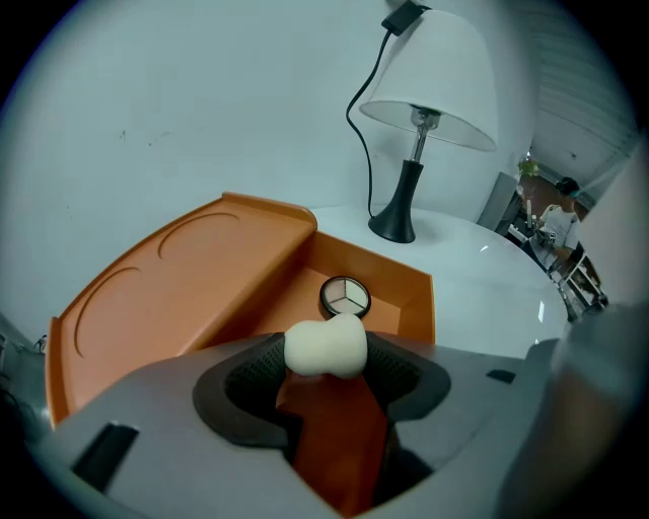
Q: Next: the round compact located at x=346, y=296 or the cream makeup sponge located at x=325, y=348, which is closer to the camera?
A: the cream makeup sponge
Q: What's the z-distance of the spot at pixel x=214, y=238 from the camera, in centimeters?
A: 11.8 centimeters
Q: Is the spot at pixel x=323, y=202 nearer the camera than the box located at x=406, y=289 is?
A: no
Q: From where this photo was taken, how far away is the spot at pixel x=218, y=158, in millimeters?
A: 210 millimeters
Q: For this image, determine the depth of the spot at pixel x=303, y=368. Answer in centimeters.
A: 7.7 centimeters
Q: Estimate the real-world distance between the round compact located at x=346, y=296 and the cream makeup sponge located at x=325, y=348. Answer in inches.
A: 2.8 inches
